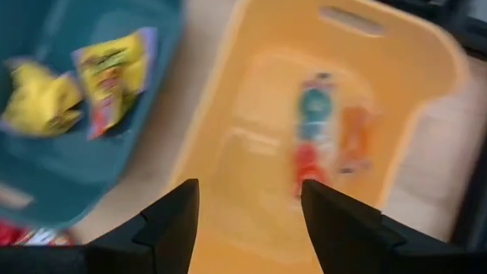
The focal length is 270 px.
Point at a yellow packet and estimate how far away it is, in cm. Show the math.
Location: (37, 115)
Endpoints: (36, 135), (48, 71)
Apparent size = √((48 - 36)² + (135 - 71)²) = 65 px
Physical size ≈ 5.6 cm
Depth = focal length × physical size / apparent size = 270 × 5.6 / 65 = 23.3 cm
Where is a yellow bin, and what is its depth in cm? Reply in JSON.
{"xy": [307, 30], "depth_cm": 20.8}
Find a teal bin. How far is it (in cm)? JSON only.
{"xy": [17, 20], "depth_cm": 21.8}
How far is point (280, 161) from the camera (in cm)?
23.9
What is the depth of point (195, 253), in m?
0.238
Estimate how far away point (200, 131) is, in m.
0.169
